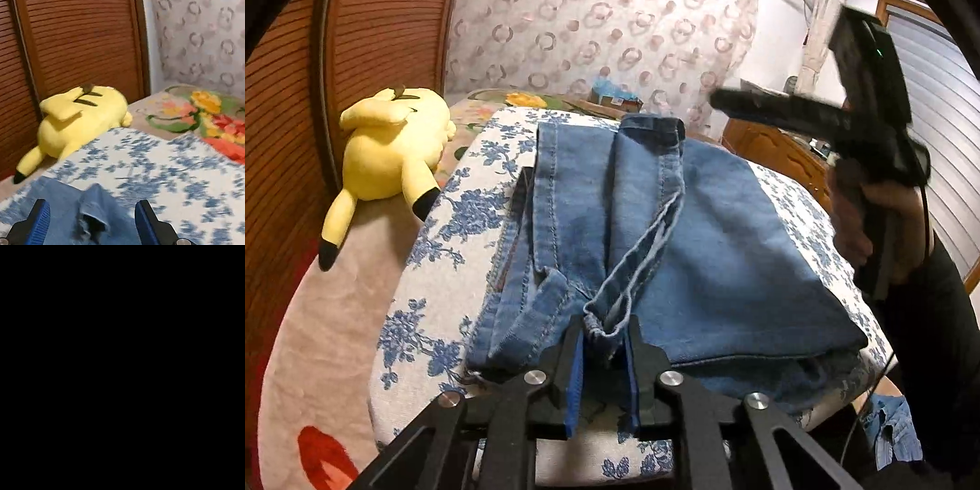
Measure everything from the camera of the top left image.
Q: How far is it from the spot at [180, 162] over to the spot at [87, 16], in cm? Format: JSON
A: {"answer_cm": 79.9}
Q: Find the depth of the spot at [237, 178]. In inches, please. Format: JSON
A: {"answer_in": 13.0}
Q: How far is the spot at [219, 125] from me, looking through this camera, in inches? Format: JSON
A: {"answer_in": 39.2}
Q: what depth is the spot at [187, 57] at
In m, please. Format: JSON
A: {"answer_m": 1.948}
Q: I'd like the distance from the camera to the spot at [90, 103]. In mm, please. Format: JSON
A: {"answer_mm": 770}
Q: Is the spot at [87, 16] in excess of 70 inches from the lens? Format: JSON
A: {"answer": false}
